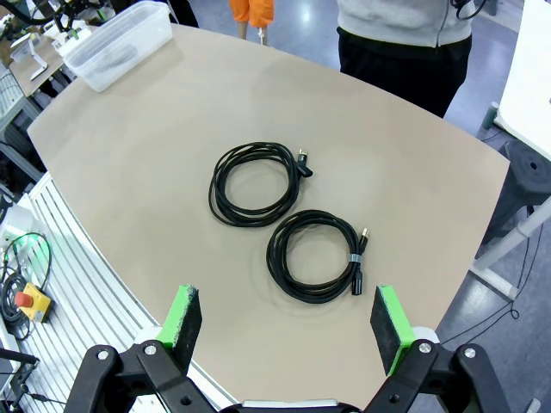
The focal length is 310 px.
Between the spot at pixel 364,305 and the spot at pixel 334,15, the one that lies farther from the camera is the spot at pixel 334,15.
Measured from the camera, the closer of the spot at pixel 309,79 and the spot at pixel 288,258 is the spot at pixel 288,258.
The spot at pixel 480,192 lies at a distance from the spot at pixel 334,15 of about 2506 mm.
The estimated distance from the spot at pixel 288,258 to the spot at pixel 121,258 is 294 mm.
